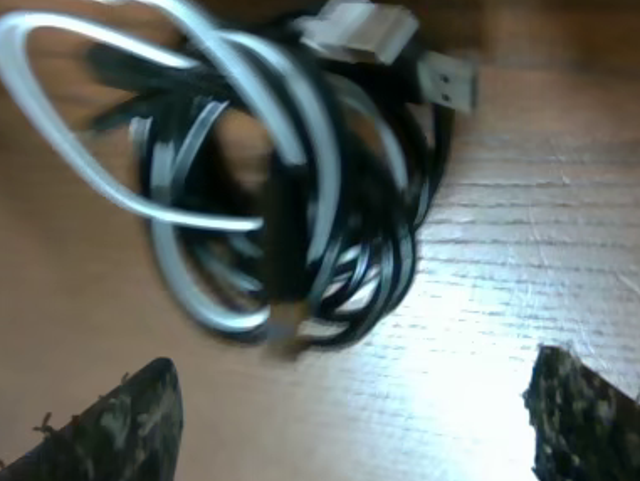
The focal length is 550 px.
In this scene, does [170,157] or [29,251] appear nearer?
[170,157]

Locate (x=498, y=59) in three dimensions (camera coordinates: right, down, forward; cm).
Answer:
(4.5, -4.6, 13.4)

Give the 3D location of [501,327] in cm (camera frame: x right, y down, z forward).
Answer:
(5.3, 2.5, 15.8)

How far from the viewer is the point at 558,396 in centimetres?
8.4

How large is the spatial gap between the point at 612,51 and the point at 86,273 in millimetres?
193

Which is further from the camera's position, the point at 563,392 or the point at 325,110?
the point at 325,110

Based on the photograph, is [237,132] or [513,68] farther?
[237,132]

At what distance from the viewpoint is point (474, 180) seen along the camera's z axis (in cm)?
14.6

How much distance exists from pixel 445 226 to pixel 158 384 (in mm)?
93

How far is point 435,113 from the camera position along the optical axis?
141 millimetres

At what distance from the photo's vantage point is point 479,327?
16.0 centimetres

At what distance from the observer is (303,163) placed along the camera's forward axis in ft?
0.410

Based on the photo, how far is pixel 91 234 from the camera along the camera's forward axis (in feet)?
0.684

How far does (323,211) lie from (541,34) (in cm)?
6.8

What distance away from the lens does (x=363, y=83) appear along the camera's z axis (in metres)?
0.134

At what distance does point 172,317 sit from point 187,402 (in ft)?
0.123

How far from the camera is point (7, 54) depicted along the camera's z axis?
19.5 centimetres

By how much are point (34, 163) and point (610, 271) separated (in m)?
0.199

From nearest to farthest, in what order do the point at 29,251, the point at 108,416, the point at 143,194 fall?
the point at 108,416, the point at 143,194, the point at 29,251

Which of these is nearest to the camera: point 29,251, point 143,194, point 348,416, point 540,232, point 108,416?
point 108,416

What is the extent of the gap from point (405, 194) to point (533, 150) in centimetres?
3.5

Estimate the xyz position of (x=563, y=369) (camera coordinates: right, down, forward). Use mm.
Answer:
(38, 20, 83)

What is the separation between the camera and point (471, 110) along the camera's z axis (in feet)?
0.459
